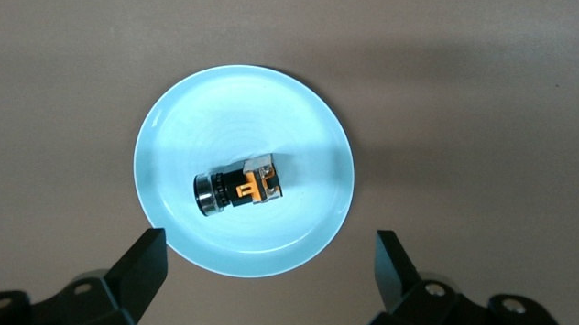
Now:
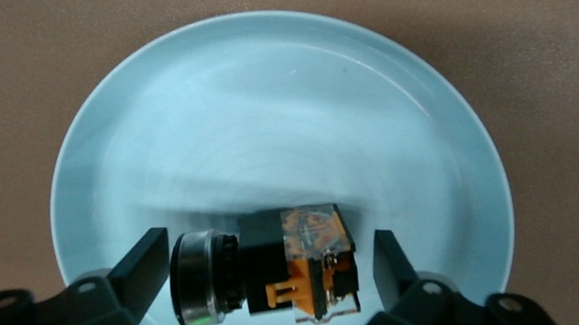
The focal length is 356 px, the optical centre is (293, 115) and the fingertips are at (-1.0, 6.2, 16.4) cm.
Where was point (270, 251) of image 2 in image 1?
[237, 172]
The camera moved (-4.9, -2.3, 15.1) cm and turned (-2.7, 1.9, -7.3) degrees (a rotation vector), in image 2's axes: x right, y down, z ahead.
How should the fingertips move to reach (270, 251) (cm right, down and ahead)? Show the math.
Same point in image 1: (237, 172)
Lens distortion: small
Corrected for the turn = (237, 172) rotated by (2.7, -1.9, 7.3) degrees = (219, 147)
Shift in y = 147 − 251 = -104 px
Pixels from centre = 147 − 115 = 32 px
Depth = (focal length × move down − pixels from centre × move ahead) / shift = (356 × (-2.3) − 32 × 15.1) / (-104) = (-818.8 − 483.2) / (-104) = -1302 / (-104) = 12.5 cm
Right of the camera = (x − centre x) × depth / focal length = (270 − 293) × 12.5 / 356 = -0.8 cm
Down from the camera = (y − centre y) × depth / focal length = (251 − 115) × 12.5 / 356 = 4.8 cm
From the fingertips = (right, down, depth) − fingertips = (-0.8, 4.8, 12.5) − (-1.0, 6.2, 16.4) = (0.2, -1.4, -3.9) cm
Between the fingers? maybe
